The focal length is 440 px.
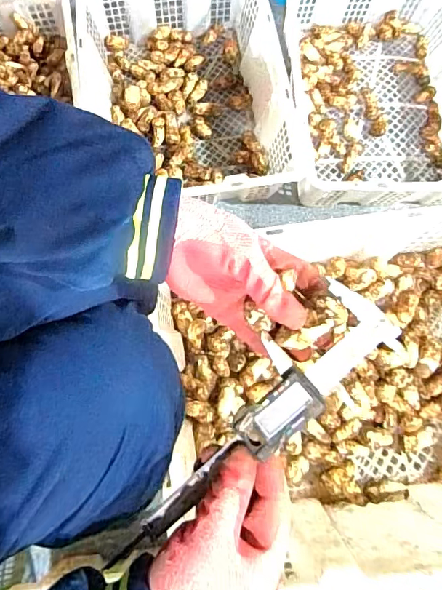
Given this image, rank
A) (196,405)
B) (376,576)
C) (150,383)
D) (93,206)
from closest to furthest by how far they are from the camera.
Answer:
1. (93,206)
2. (150,383)
3. (376,576)
4. (196,405)

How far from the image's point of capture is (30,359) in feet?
1.074

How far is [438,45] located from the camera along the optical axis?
2.870 feet

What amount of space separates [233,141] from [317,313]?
0.628 meters

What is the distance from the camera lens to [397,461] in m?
0.642

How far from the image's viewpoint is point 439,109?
86.4cm

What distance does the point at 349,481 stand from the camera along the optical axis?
615mm

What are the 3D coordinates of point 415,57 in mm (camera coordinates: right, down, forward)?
(406, -504, 889)

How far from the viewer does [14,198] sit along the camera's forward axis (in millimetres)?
258

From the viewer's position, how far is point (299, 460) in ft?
2.016

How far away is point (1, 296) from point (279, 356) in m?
0.219

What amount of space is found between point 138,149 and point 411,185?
57.2 centimetres

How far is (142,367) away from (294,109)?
0.577 metres

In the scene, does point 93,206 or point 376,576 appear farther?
point 376,576

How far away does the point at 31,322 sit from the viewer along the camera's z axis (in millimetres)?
361

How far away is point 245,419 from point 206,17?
85.3cm

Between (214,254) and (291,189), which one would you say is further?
(291,189)

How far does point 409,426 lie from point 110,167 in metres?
0.528

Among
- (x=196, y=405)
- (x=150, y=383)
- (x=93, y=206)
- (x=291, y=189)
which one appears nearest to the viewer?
(x=93, y=206)

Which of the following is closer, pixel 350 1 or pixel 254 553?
pixel 254 553

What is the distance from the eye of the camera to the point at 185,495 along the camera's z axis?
0.346 meters

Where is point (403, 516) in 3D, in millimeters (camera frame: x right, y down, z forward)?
(206, 246, 587)

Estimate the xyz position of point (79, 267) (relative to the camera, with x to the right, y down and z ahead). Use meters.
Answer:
(-0.096, -0.020, 0.286)
